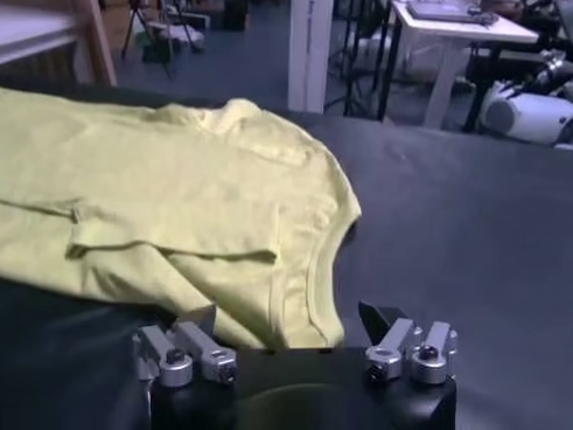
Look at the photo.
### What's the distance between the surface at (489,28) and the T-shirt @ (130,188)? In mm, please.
about 1227mm

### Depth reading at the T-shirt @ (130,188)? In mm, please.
about 380mm

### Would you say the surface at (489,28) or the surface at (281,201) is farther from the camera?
the surface at (489,28)

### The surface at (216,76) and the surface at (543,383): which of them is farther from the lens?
the surface at (216,76)

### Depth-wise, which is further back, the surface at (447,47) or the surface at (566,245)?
the surface at (447,47)

